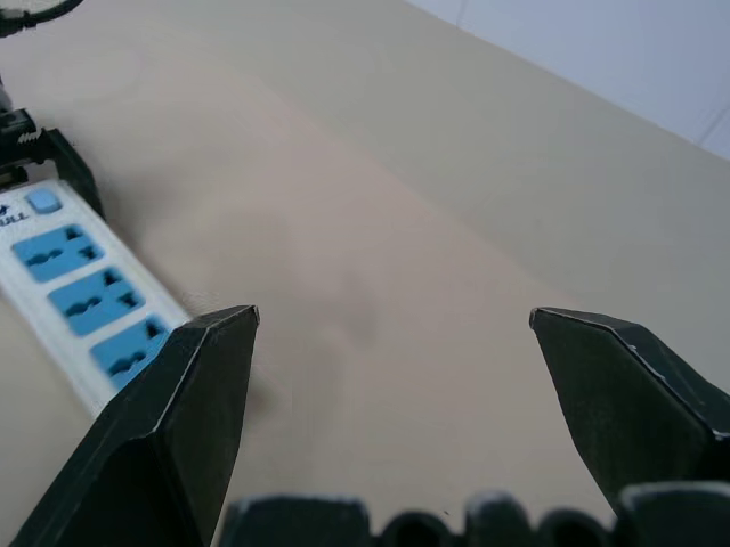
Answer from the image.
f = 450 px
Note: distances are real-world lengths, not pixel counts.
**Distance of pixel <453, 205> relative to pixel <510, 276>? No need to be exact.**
Somewhere around 0.08 m.

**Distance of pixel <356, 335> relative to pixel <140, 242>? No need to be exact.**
Somewhere around 0.15 m.

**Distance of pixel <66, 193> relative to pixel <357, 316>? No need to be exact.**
Somewhere around 0.20 m.

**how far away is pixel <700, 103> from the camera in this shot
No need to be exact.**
Looks like 0.51 m.

